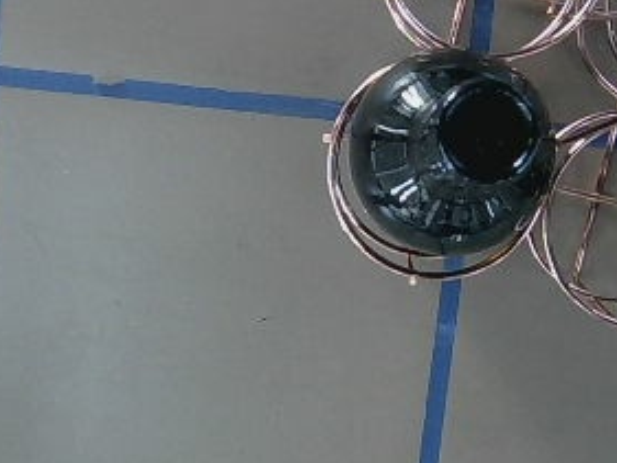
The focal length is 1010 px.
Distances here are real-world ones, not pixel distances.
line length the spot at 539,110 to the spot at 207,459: 13.2 in.
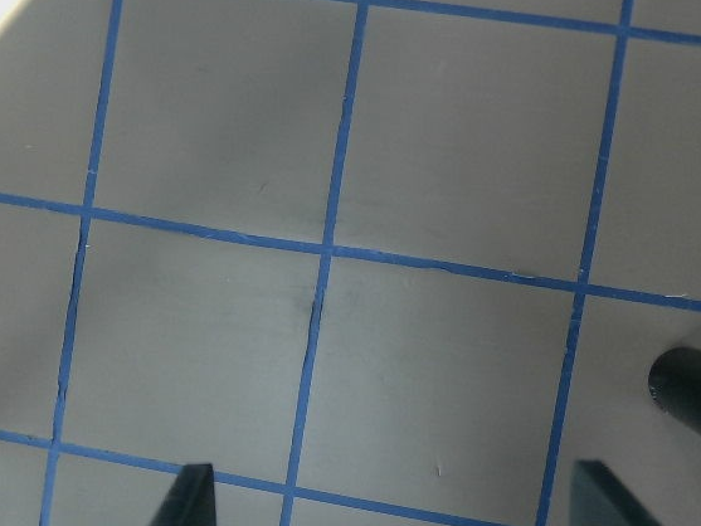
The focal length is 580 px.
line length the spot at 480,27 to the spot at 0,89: 18.6 in.
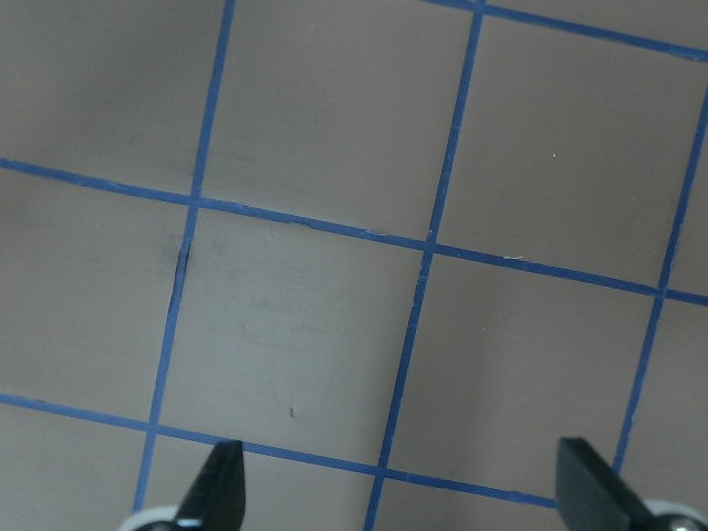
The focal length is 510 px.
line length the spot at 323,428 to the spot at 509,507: 8.3 in.
